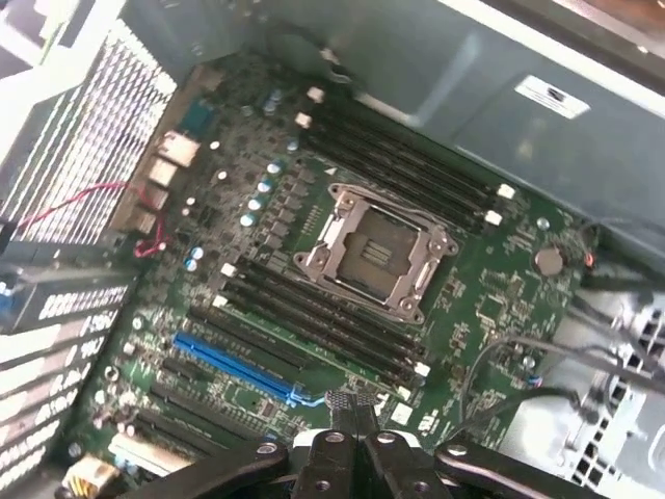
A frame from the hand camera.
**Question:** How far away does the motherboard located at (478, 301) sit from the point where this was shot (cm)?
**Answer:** approximately 29.9 centimetres

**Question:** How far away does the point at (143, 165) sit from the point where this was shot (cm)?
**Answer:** approximately 26.6 centimetres

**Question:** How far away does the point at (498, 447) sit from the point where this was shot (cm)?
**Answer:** approximately 29.8 centimetres

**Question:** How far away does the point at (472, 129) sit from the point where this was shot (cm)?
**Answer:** approximately 25.9 centimetres

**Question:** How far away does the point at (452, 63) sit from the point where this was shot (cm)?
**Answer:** approximately 20.5 centimetres

